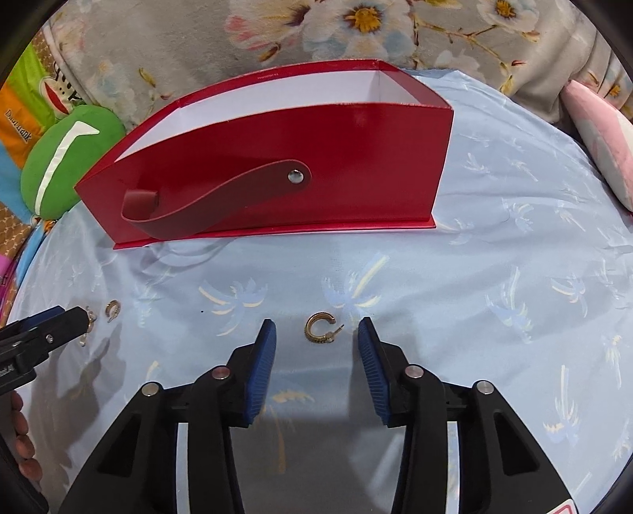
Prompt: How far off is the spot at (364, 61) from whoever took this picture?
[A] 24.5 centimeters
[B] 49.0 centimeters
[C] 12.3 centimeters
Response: A

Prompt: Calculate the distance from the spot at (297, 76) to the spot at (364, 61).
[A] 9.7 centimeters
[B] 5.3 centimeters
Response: A

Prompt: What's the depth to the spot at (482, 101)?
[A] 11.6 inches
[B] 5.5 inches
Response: A

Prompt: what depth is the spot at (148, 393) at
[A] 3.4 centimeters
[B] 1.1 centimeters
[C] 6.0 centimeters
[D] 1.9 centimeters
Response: C

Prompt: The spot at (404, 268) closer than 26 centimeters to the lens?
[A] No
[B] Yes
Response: B

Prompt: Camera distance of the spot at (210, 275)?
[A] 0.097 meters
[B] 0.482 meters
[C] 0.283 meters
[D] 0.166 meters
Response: D

